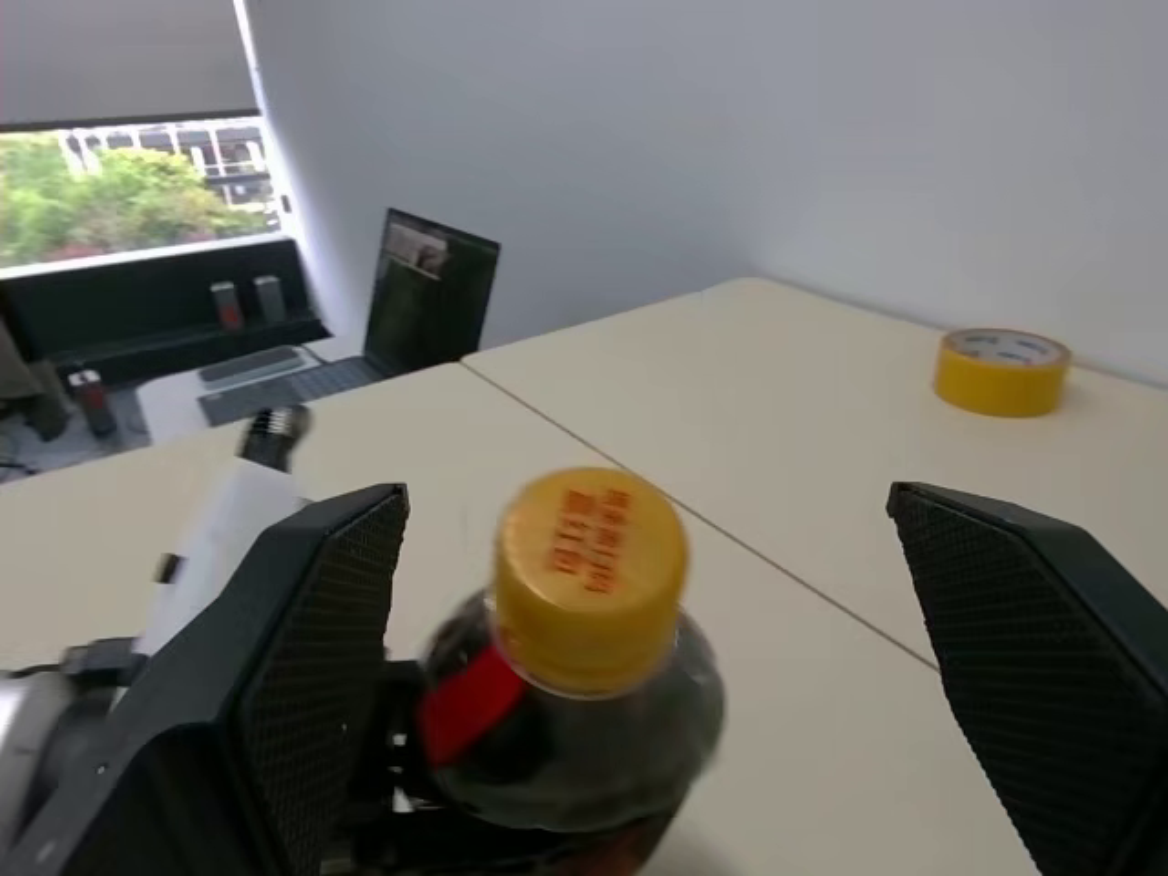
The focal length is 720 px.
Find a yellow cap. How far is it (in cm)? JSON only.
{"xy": [590, 552], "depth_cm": 9.5}
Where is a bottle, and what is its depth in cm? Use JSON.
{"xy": [570, 719], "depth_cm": 10.9}
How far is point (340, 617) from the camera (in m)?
0.08
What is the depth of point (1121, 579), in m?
0.07
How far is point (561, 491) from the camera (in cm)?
10.1
